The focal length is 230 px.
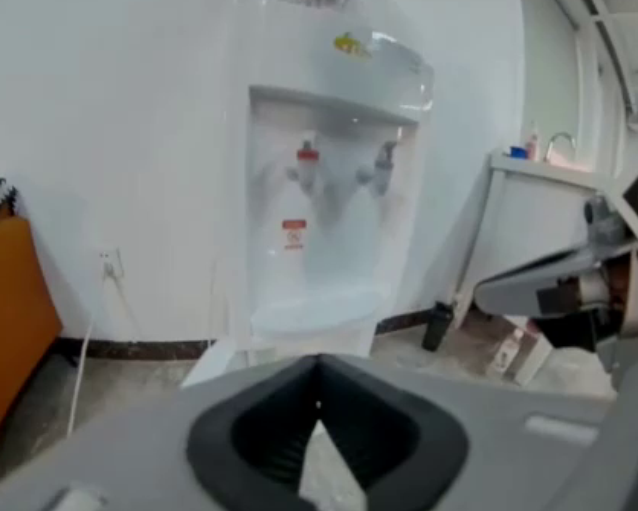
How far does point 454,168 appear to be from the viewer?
2.574ft

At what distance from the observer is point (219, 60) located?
1.419 feet

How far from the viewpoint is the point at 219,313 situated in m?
0.688

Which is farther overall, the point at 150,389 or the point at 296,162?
the point at 150,389

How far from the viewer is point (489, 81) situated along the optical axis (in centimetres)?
70.2

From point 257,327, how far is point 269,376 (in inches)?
10.03

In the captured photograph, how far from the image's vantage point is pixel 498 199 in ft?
2.713

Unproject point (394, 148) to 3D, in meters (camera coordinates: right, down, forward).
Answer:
(0.119, -0.165, 0.330)

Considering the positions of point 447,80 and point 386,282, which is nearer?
point 386,282

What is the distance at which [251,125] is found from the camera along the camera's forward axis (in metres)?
0.237

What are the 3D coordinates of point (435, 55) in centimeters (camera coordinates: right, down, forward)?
(41.8, -68.6, 59.5)

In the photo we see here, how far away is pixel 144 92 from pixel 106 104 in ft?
0.361

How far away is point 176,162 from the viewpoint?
495mm

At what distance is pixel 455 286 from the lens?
1.042m

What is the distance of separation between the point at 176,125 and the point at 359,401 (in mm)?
652

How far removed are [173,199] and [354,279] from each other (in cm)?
49.7

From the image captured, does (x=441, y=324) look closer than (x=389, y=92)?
No

